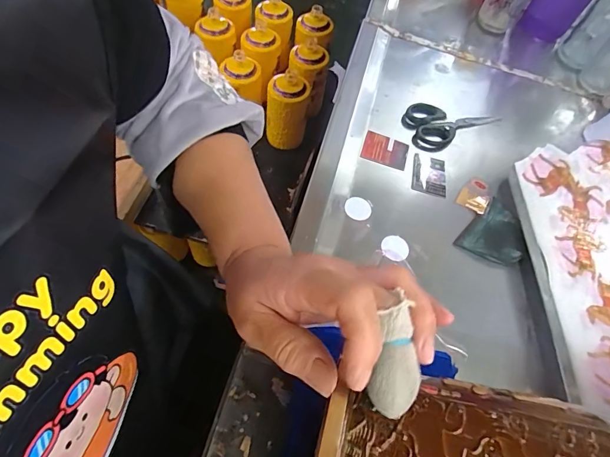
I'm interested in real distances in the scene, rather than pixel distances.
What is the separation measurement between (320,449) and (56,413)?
0.163 meters

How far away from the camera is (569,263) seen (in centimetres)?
41.5

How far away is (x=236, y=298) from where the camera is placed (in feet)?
0.762

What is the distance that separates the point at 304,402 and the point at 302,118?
0.633 metres

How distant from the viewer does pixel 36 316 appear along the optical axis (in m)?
0.208

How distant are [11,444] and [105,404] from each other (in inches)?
3.10

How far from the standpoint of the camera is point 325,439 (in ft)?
0.652

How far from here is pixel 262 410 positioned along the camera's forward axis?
0.956ft

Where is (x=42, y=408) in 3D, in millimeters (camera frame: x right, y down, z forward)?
(-149, 102, 226)

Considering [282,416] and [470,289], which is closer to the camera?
[282,416]

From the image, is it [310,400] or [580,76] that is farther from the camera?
[580,76]

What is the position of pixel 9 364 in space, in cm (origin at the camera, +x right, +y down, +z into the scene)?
(-14.7, 6.8, 19.8)

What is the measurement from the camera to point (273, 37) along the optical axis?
873mm

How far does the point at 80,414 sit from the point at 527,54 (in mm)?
753

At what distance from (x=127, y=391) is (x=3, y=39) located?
0.826ft

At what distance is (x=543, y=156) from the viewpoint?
18.17 inches

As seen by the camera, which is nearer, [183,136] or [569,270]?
[183,136]

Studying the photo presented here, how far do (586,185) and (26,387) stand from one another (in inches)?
21.91

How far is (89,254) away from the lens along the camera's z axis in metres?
0.234

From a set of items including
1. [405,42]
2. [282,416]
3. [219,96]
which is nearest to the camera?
[282,416]

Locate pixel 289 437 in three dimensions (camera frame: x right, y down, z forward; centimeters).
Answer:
(-1.1, 14.9, 28.3)

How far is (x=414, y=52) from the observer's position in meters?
0.552

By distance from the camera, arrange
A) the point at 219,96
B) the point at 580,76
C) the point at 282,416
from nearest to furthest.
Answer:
the point at 282,416 < the point at 219,96 < the point at 580,76
